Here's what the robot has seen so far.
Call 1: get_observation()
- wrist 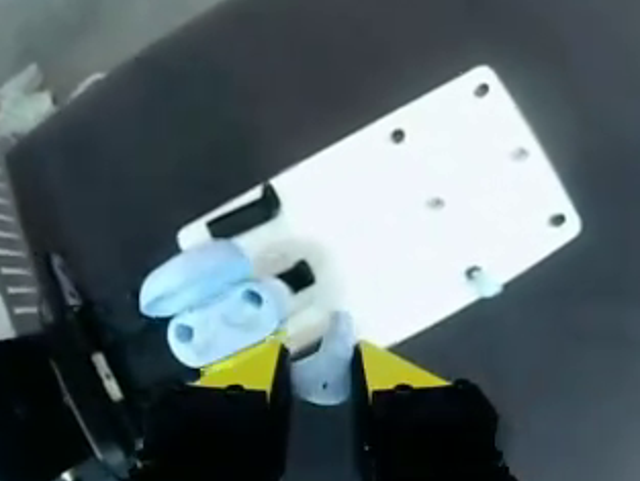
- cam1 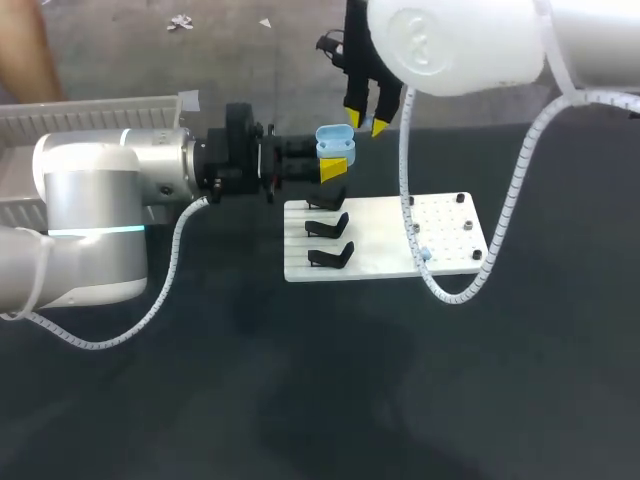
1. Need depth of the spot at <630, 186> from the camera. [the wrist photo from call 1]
298 millimetres
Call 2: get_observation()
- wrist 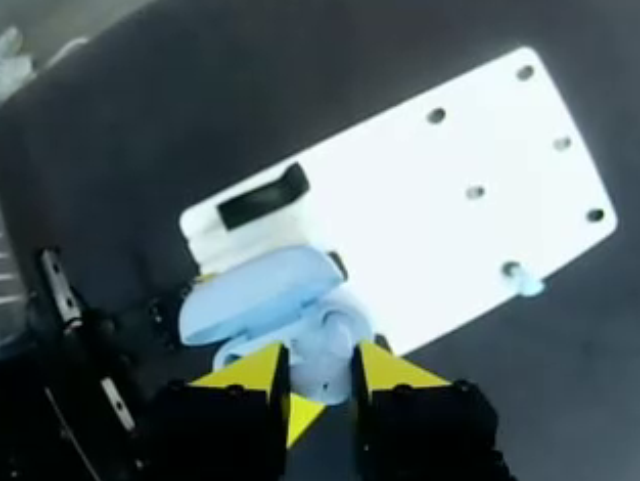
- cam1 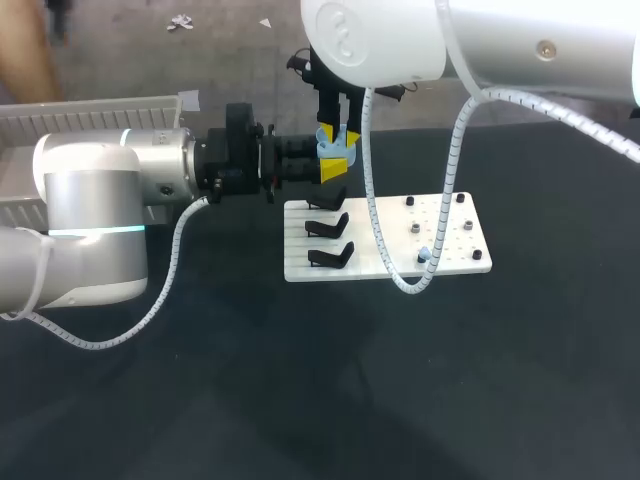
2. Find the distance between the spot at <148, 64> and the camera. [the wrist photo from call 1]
370 millimetres
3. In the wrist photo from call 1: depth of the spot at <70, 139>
379 millimetres
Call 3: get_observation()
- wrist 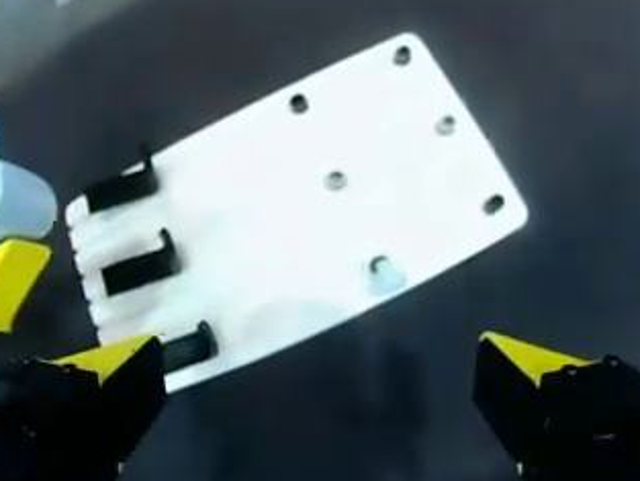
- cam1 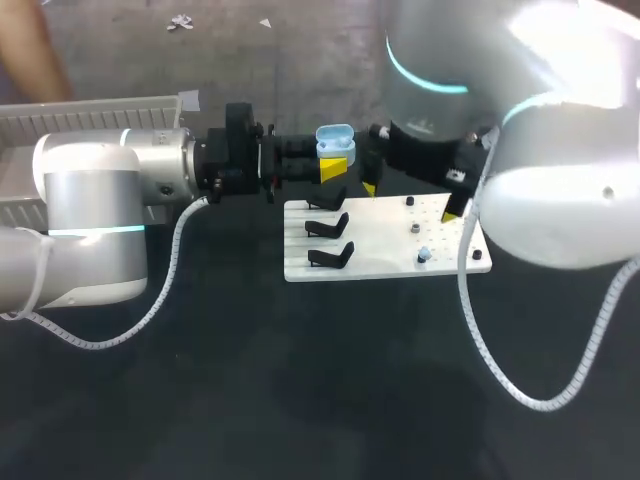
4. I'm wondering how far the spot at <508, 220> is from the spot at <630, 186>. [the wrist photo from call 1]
123 millimetres
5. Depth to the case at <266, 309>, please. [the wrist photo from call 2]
114 millimetres
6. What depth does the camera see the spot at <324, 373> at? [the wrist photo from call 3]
257 millimetres
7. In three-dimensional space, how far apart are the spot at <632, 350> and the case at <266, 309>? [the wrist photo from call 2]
329 millimetres
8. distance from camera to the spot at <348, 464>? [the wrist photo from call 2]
304 millimetres
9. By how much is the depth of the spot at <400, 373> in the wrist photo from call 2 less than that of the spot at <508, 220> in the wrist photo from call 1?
198 millimetres
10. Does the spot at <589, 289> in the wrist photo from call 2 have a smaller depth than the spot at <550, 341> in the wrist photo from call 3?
No
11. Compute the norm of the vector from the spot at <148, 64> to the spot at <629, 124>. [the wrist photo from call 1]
449 millimetres
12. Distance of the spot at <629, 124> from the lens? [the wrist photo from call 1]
299 millimetres
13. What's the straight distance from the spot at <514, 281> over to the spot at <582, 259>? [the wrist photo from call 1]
62 millimetres
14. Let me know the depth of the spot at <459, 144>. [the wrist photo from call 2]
286 millimetres
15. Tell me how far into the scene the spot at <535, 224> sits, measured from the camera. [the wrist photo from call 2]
283 millimetres
